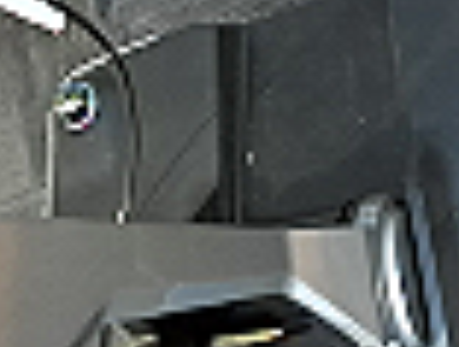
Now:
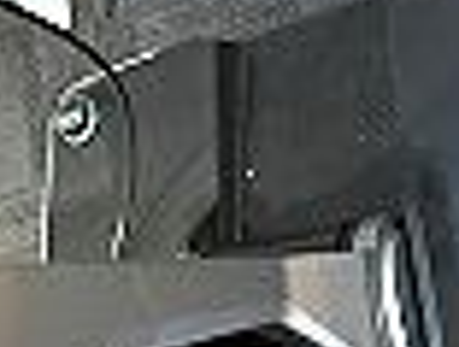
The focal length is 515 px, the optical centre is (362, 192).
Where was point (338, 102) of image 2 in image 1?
[338, 86]
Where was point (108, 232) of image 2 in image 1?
[109, 217]
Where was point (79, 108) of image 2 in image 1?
[79, 95]
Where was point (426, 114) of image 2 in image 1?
[427, 96]
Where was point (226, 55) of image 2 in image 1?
[227, 39]
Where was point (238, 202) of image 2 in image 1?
[238, 185]
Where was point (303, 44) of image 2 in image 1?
[301, 28]
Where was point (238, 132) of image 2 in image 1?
[239, 118]
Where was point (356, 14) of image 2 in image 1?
out of view
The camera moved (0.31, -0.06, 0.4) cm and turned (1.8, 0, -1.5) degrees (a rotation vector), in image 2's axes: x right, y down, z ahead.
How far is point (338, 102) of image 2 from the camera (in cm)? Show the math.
Same point in image 1: (338, 86)
Lens distortion: small
Without the rotation = (338, 86) rotated by (-1.8, 0, 1.5) degrees = (341, 102)
Shift in x = 341 − 338 = 3 px, too small to triangulate
Estimated depth ≈ 50.9 cm
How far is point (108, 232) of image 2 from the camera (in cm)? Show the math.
Same point in image 1: (109, 217)
Lens distortion: small
Without the rotation = (109, 217) rotated by (-1.8, 0, 1.5) degrees = (108, 227)
Shift in y = 227 − 232 = -5 px, too small to triangulate
Estimated depth ≈ 53.1 cm
